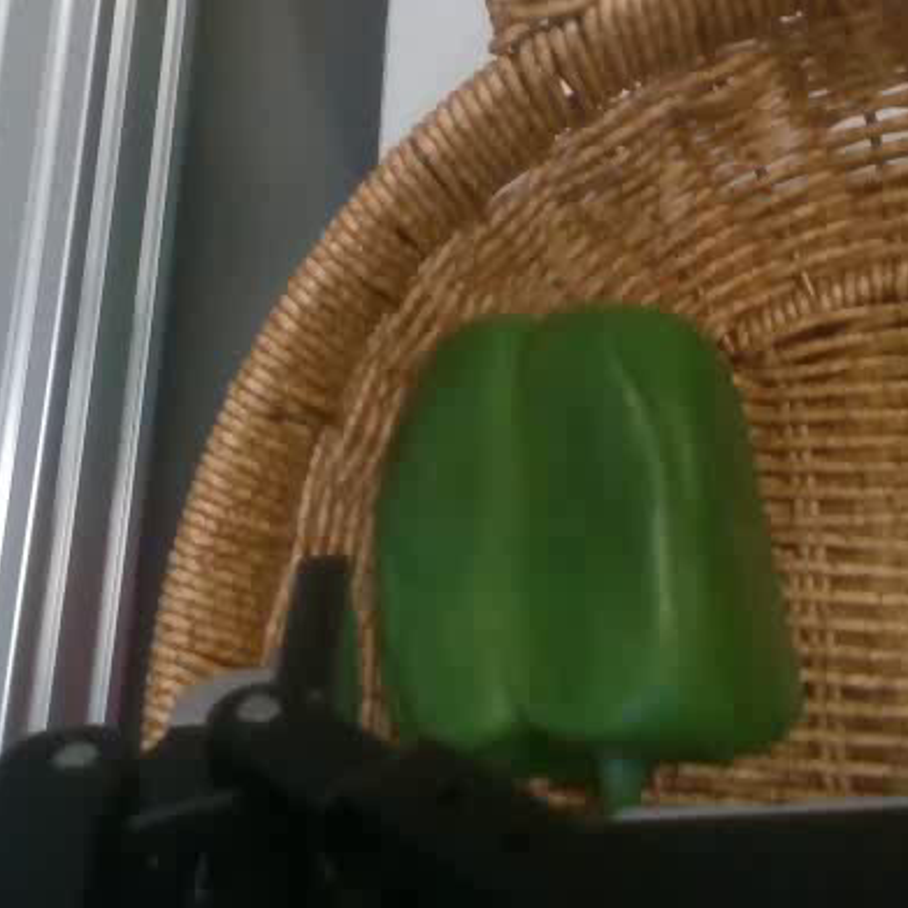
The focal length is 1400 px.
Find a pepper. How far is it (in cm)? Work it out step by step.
Pixel: (586, 537)
Opposite edges: (375, 599), (764, 520)
Span in the image = sqrt((764 - 375)^2 + (599 - 520)^2) = 397 px
Physical span ≈ 6.8 cm
Distance from the camera = focal length * physical span / span in the image = 1400 * 6.8 / 397 = 24.0 cm
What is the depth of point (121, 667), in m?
0.427
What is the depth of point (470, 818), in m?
0.108
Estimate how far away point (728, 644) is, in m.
0.218
